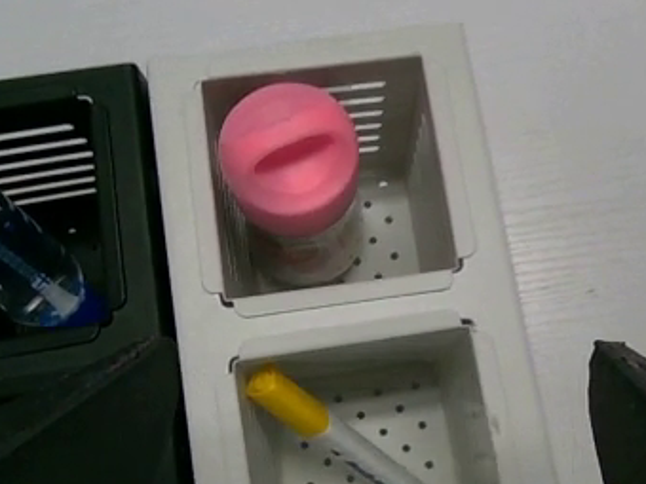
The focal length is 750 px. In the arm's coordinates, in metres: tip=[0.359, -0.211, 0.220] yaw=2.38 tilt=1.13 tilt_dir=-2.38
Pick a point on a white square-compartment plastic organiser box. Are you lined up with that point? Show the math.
White square-compartment plastic organiser box: pixel (384, 321)
Going straight down, the gripper lands at: (356, 413)
Error right in the picture ≈ 0.005 m
Error up in the picture ≈ 0.022 m
Picture right, in the arm's axes = (cos(yaw), sin(yaw)) = (cos(2.38), sin(2.38)) = (-0.724, 0.690)
Picture up, in the arm's axes = (-sin(yaw), cos(yaw)) = (-0.690, -0.724)
Move = error right × picture right + error up × picture up = 0.005 × (-0.724, 0.690) + 0.022 × (-0.690, -0.724) = (-0.019, -0.012) m
Target = tip + move = (0.359, -0.211) + (-0.019, -0.012) = (0.340, -0.223) m
Length of the move = √((-0.019)² + (-0.012)²) = 0.022 m
Lined up (within 0.02 m)? 0.022 ≥ 0.02, so no
